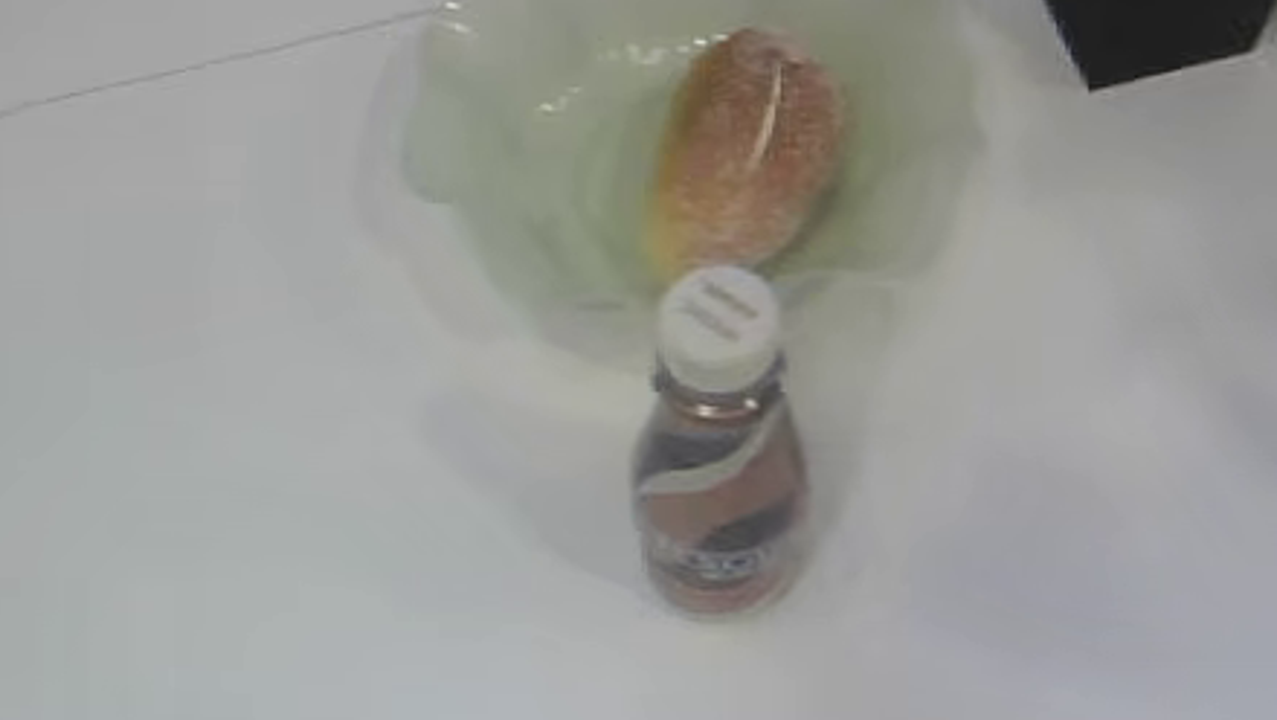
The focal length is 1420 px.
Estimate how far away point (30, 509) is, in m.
0.559
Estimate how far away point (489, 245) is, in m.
0.537
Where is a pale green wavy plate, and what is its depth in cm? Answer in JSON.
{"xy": [523, 53], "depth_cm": 59.6}
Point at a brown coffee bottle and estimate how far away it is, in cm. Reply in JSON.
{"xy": [727, 451], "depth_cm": 40.5}
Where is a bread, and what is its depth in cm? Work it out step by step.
Pixel: (744, 137)
Edge pixels: (658, 143), (833, 175)
Size in pixels = sqrt((833 - 658)^2 + (175 - 143)^2) = 178 px
True size ≈ 6.7 cm
Depth = focal length * true size / size in pixels = 1420 * 6.7 / 178 = 53.4 cm
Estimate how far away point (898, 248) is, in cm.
51.3
